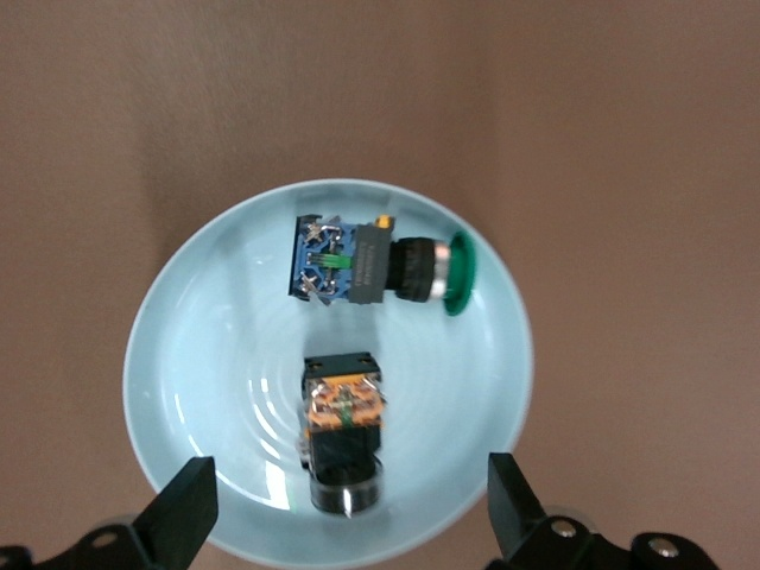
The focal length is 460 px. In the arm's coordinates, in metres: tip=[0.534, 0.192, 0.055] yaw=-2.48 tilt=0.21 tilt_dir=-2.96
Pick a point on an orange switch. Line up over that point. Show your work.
Orange switch: pixel (342, 429)
Where the gripper would land: (343, 417)
Gap right in the picture: about -0.001 m
Gap up in the picture: about -0.006 m
Picture right, in the arm's axes = (cos(yaw), sin(yaw)) = (cos(-2.48), sin(-2.48)) = (-0.789, -0.614)
Picture up, in the arm's axes = (-sin(yaw), cos(yaw)) = (0.614, -0.789)
Move = gap right * picture right + gap up * picture up = -0.001 * (-0.789, -0.614) + (-0.006) * (0.614, -0.789) = (-0.003, 0.005) m
Target = tip + move = (0.534, 0.192) + (-0.003, 0.005) = (0.531, 0.197) m
Distance to move = sqrt((-0.003)^2 + 0.005^2) = 0.006 m
Lined up before the move (within 0.02 m)? 0.006 < 0.02, so yes
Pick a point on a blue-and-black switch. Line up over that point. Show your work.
Blue-and-black switch: pixel (378, 265)
Where the gripper would land: (343, 417)
Gap right in the picture: about 0.016 m
Gap up in the picture: about 0.066 m
Picture right, in the arm's axes = (cos(yaw), sin(yaw)) = (cos(-2.48), sin(-2.48)) = (-0.789, -0.614)
Picture up, in the arm's axes = (-sin(yaw), cos(yaw)) = (0.614, -0.789)
Move = gap right * picture right + gap up * picture up = 0.016 * (-0.789, -0.614) + 0.066 * (0.614, -0.789) = (0.028, -0.062) m
Target = tip + move = (0.534, 0.192) + (0.028, -0.062) = (0.562, 0.130) m
Distance to move = sqrt(0.028^2 + (-0.062)^2) = 0.068 m
Lined up before the move (within 0.02 m)? 0.068 >= 0.02, so no
